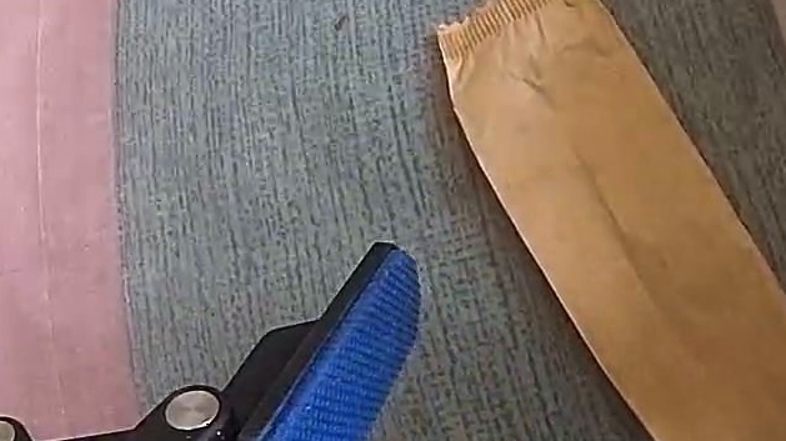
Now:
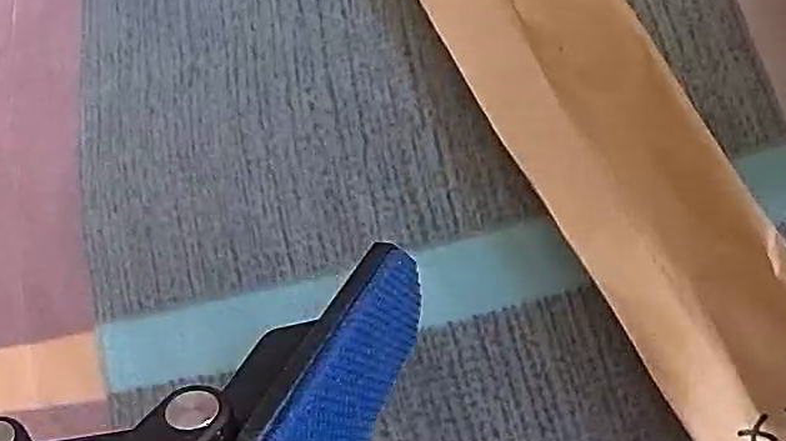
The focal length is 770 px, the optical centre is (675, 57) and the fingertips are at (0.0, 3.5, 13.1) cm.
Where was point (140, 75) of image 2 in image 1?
[189, 263]
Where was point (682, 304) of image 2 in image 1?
out of view
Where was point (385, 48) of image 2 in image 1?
[467, 257]
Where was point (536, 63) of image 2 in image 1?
[638, 280]
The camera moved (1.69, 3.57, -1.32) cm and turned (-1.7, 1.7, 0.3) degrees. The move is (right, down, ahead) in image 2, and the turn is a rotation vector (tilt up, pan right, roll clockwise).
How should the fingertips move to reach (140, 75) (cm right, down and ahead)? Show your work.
In image 1: (189, 263)
Lens distortion: too large to triangulate
Depth ≈ 14.5 cm
Right of the camera ≈ -12.2 cm
Down from the camera ≈ 0.4 cm
From the fingertips = (right, down, depth) - fingertips = (-12.2, 0.4, 14.5) - (0.0, 3.5, 13.1) = (-12.2, -3.1, 1.4) cm
Would the fingertips close on that exact spot? no
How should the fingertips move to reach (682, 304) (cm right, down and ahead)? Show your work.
In image 1: out of view, so can't triangulate
Depth ≈ 13.5 cm
Right of the camera ≈ 0.1 cm
Down from the camera ≈ 4.5 cm
From the fingertips = (right, down, depth) - fingertips = (0.1, 4.5, 13.5) - (0.0, 3.5, 13.1) = (0.1, 1.0, 0.4) cm
Would the fingertips close on that exact spot? maybe
